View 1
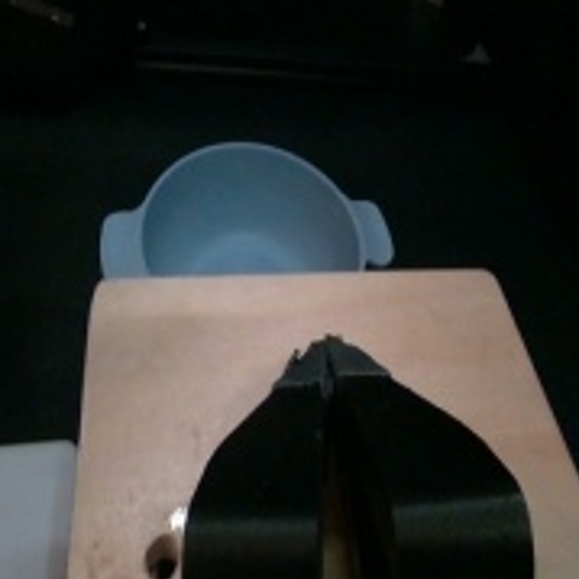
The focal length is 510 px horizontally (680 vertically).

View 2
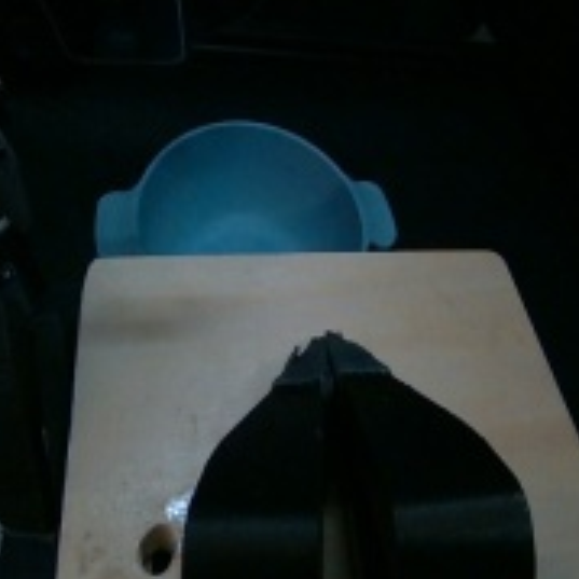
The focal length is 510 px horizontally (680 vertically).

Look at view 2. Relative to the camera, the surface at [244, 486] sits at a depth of 3.1 in.
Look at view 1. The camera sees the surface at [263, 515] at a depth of 2.9 in.
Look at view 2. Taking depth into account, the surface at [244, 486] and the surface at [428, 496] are 1.1 in apart.
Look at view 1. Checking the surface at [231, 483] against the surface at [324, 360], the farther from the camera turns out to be the surface at [324, 360].
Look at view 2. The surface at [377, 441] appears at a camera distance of 3.5 in.
